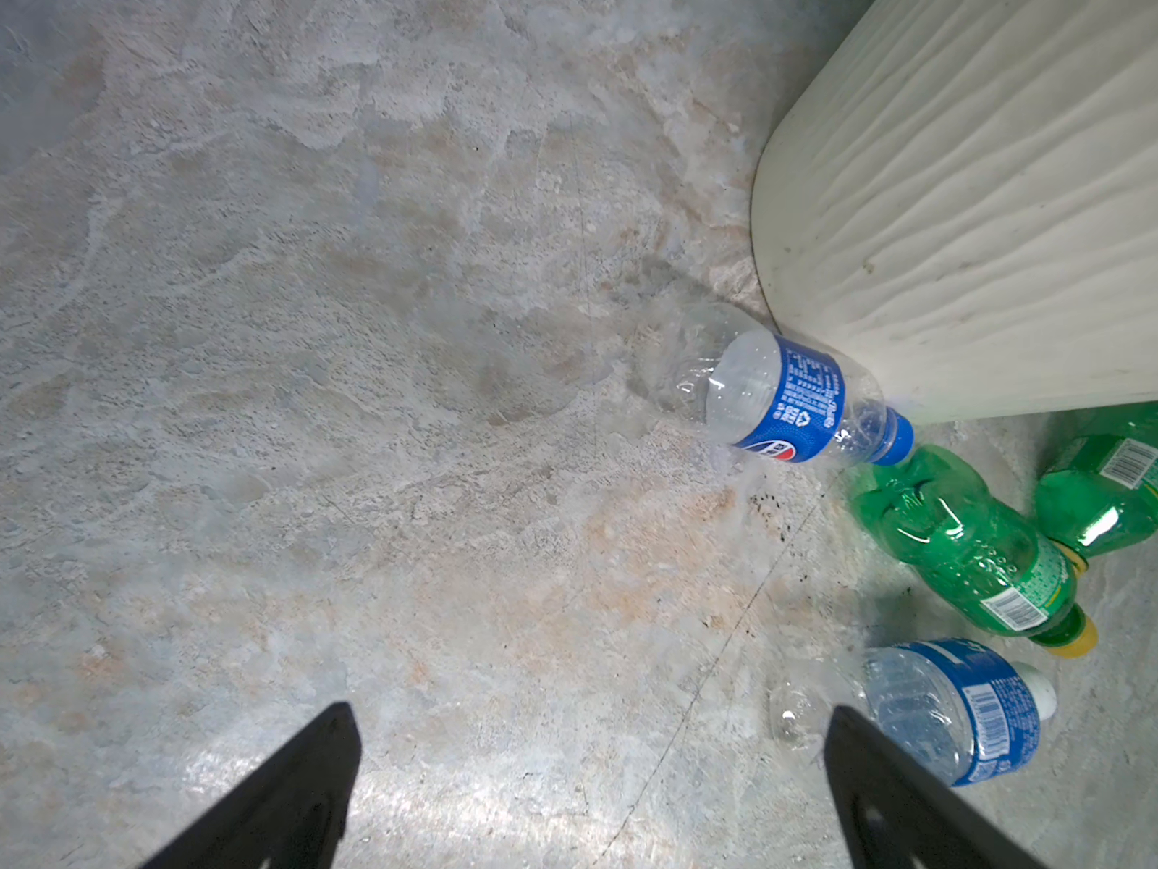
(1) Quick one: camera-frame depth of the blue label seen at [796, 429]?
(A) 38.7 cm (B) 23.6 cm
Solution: B
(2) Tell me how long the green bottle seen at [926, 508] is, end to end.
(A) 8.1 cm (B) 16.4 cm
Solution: B
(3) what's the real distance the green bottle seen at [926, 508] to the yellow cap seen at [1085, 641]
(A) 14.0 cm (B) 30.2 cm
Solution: A
